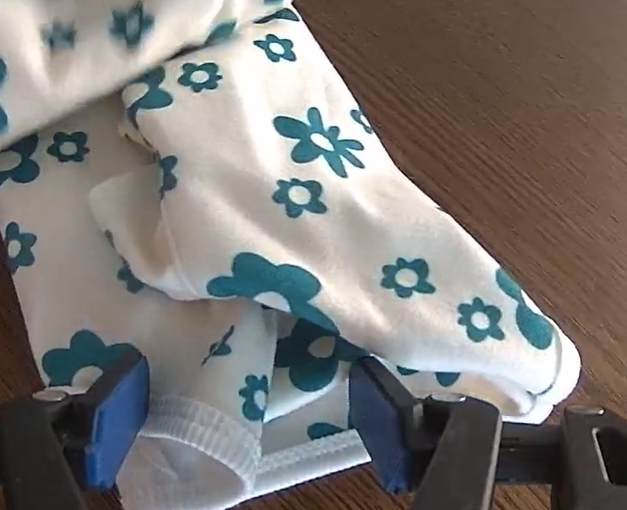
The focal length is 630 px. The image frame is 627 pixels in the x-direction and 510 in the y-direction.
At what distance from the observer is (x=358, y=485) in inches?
6.58

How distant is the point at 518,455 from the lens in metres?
0.09

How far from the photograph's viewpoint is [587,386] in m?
0.20

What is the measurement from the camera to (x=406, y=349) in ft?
0.45

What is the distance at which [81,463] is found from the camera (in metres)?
0.09

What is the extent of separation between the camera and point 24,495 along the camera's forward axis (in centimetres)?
6.5
